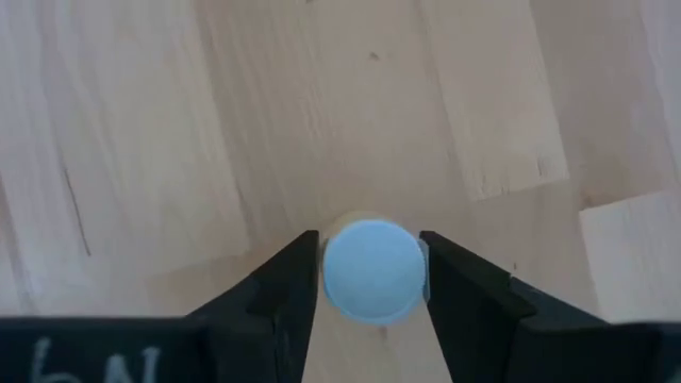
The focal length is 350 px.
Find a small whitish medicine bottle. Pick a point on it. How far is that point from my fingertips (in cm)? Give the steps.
Where the fingertips would meet: at (372, 249), depth ≈ 10.9 cm
Small whitish medicine bottle: at (371, 269), depth ≈ 8.6 cm
Forward = object depth - fingertip depth = 8.6 - 10.9 = -2.3 cm
Right of the fingertips ≈ -0.2 cm
Down from the fingertips ≈ 0.1 cm
Distance = √(forward² + right² + down²) = √((-2.3)² + (-0.2)² + 0.1²) = 2.3 cm
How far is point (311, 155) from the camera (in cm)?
14.6
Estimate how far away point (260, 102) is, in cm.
14.6
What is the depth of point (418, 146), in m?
0.148
